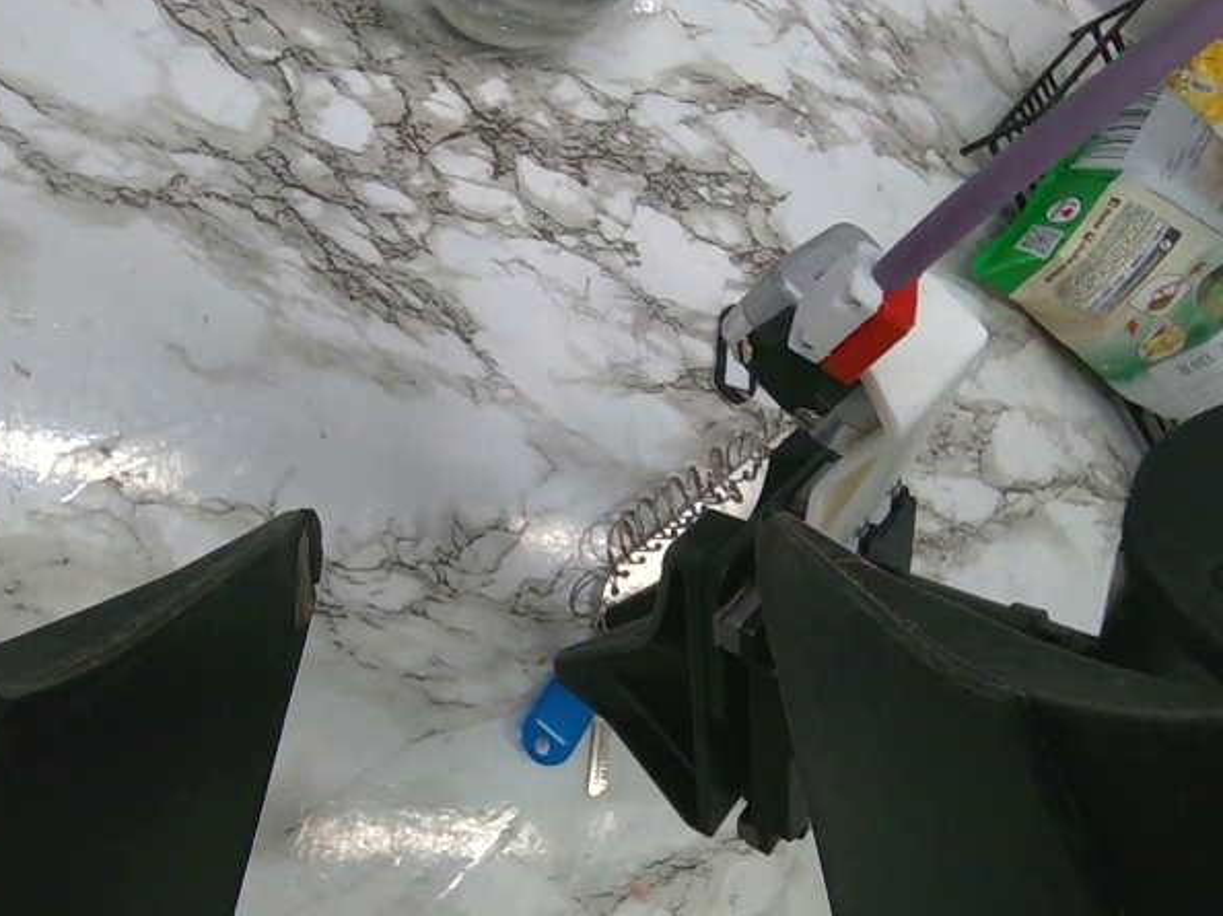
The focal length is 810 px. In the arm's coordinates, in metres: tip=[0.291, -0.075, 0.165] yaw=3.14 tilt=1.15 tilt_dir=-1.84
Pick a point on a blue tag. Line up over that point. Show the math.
Blue tag: pixel (556, 721)
Where the gripper would land: (334, 562)
Gap right in the picture ≈ 0.082 m
Gap up in the picture ≈ -0.057 m
Picture right, in the arm's axes = (cos(yaw), sin(yaw)) = (cos(3.14), sin(3.14)) = (-1.000, 0.002)
Picture up, in the arm's axes = (-sin(yaw), cos(yaw)) = (-0.002, -1.000)
Move = gap right * picture right + gap up * picture up = 0.082 * (-1.000, 0.002) + (-0.057) * (-0.002, -1.000) = (-0.082, 0.057) m
Target = tip + move = (0.291, -0.075) + (-0.082, 0.057) = (0.209, -0.018) m
Length of the move = sqrt((-0.082)^2 + 0.057^2) = 0.100 m
Lined up before moving (within 0.02 m)? 0.100 >= 0.02, so no
